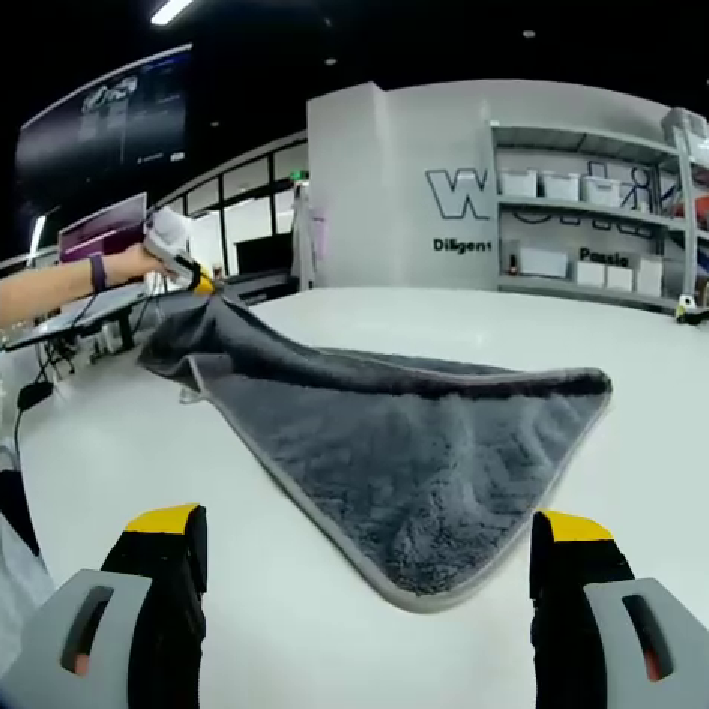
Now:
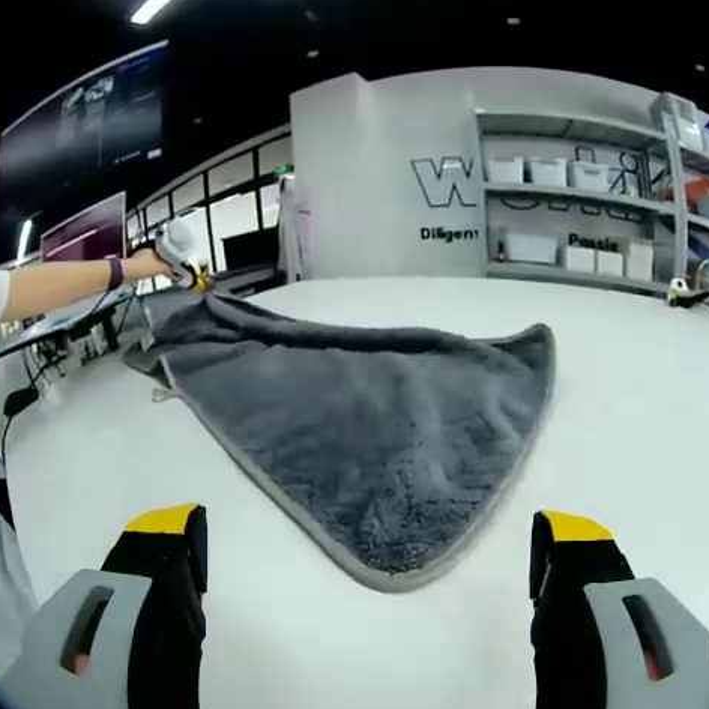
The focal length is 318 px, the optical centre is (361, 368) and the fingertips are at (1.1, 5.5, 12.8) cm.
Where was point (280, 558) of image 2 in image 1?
[308, 570]
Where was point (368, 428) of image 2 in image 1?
[401, 443]
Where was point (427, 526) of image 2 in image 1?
[457, 548]
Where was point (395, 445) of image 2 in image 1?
[430, 464]
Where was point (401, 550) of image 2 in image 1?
[431, 572]
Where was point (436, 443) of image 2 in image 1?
[469, 464]
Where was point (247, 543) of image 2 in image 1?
[280, 552]
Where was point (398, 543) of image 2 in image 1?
[428, 564]
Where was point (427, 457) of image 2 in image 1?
[460, 478]
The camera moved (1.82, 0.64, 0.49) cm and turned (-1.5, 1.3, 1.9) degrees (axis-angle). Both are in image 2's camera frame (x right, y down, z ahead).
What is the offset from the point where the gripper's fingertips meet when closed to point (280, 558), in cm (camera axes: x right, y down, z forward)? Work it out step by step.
Match in image 1: (308, 570)
Lens distortion: too large to triangulate
Depth by eye ≈ 14.5 cm
Right of the camera ≈ -4.4 cm
Down from the camera ≈ 10.2 cm
Offset = (right, down, depth) − fingertips = (-4.4, 10.2, 14.5) − (1.1, 5.5, 12.8) = (-5.5, 4.7, 1.7) cm
Is that point where the fingertips would close? no
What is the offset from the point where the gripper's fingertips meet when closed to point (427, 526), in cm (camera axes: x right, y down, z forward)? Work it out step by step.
Match in image 1: (457, 548)
Lens distortion: too large to triangulate
Depth by eye ≈ 14.9 cm
Right of the camera ≈ 3.4 cm
Down from the camera ≈ 8.2 cm
Offset = (right, down, depth) − fingertips = (3.4, 8.2, 14.9) − (1.1, 5.5, 12.8) = (2.3, 2.7, 2.1) cm
Is that point where the fingertips would close? no
